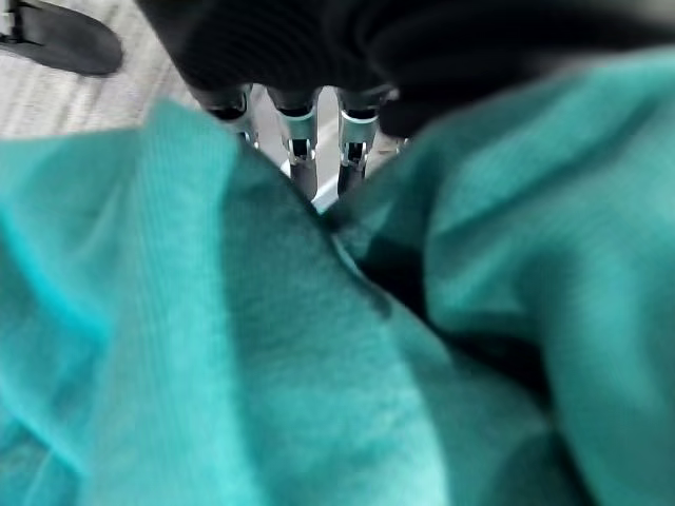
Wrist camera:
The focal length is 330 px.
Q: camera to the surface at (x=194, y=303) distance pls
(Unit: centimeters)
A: 5.7 cm.
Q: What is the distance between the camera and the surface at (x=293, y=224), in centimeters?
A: 6.7 cm.
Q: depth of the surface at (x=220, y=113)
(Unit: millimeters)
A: 93 mm.
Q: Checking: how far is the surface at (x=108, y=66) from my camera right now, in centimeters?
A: 42.2 cm.
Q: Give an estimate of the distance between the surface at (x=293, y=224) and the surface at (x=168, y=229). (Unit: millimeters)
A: 23 mm.
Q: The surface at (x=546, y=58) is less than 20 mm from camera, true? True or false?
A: False.
